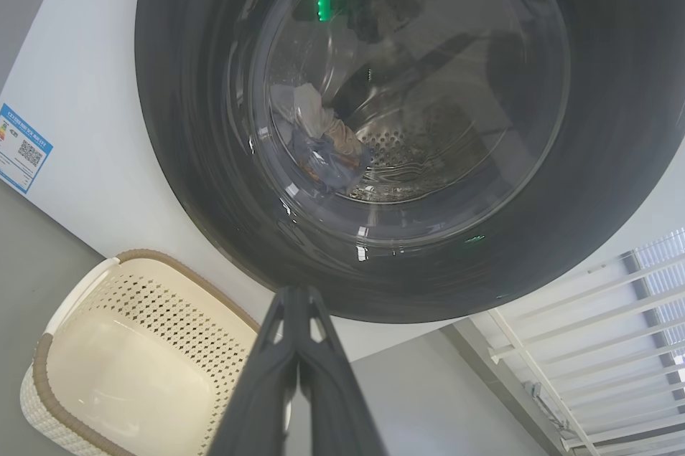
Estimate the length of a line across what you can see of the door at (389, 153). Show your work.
Real size ≈ 46.8 cm
Edge pixels: (156, 153), (675, 153)
Size in the image = 675 - 156 = 519 px
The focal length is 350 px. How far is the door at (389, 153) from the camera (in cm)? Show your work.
Depth = focal length * real size / size in the image = 350 * 46.8 / 519 = 31.6 cm
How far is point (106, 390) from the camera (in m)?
0.45
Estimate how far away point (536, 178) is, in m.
0.33
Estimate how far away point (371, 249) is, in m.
0.42
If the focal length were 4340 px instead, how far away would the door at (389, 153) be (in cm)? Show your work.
Depth = focal length * real size / size in the image = 4340 * 46.8 / 519 = 391.4 cm
